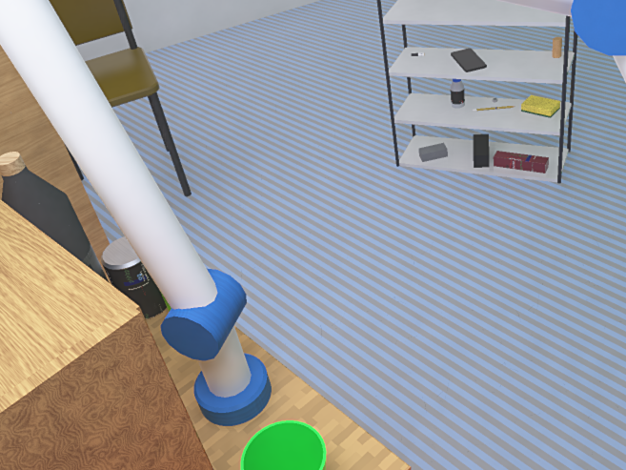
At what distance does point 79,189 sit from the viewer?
4.227 ft

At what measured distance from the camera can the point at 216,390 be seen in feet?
2.785

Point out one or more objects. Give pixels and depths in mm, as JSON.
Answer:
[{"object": "cup", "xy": [286, 466], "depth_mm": 781}]

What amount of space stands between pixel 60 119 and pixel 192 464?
34.4 centimetres

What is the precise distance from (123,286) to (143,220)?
32.3cm

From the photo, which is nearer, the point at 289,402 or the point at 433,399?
the point at 289,402

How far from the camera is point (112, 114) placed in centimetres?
66.2

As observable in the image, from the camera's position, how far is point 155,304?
3.367ft

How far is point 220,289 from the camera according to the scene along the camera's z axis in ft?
2.583

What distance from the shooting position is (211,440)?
850 millimetres

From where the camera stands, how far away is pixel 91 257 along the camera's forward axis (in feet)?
3.079

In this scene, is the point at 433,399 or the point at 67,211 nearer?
the point at 67,211

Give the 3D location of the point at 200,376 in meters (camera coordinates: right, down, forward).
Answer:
(-0.143, 0.179, 0.887)

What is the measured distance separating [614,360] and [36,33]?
5.128 feet

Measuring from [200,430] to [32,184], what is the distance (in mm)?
367

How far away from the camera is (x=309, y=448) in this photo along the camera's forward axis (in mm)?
760

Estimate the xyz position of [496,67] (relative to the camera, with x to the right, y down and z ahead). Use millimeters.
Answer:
(589, -537, 2202)
